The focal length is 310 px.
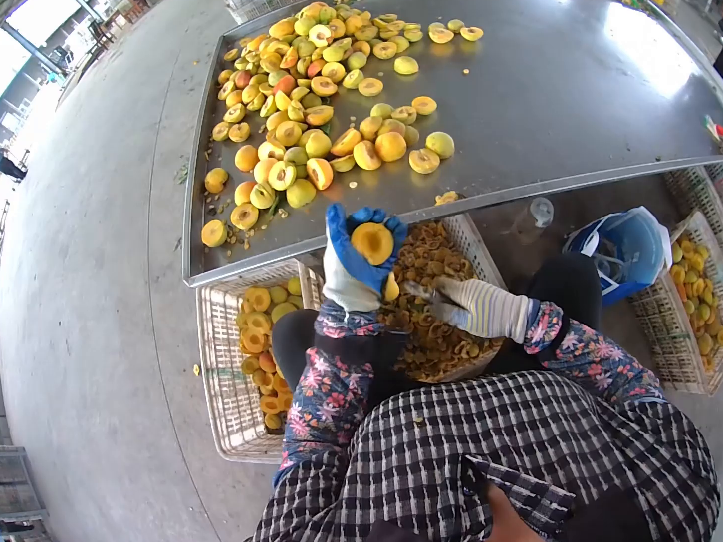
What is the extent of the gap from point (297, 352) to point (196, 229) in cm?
44.9

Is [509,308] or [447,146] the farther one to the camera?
[447,146]

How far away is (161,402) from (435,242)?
1363 millimetres

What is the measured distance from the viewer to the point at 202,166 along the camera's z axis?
0.747m

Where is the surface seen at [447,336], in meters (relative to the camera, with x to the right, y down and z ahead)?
(0.213, 0.162, 0.727)

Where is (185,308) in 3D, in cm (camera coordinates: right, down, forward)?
(-78.9, 16.6, 121.4)

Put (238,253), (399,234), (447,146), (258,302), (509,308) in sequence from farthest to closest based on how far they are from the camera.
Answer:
1. (258,302)
2. (238,253)
3. (447,146)
4. (399,234)
5. (509,308)

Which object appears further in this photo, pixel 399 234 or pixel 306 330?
pixel 306 330

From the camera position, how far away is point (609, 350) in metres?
0.296

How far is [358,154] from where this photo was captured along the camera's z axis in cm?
59.0

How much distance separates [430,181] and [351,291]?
13.79 inches

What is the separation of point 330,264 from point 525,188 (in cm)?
38.5

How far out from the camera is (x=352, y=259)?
0.385 metres

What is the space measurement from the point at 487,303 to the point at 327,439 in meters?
0.268

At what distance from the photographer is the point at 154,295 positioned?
1.290 metres

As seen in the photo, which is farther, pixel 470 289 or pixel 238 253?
pixel 238 253

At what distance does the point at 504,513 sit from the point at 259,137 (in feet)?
2.924

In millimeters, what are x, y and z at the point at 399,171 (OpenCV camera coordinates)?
(79, -213, 628)

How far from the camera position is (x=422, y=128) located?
0.654 m

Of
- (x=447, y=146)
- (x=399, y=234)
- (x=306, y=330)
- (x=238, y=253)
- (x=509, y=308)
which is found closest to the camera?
(x=509, y=308)

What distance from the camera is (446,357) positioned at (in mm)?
727

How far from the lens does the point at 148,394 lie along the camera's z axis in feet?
3.703

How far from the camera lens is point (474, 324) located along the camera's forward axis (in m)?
0.375
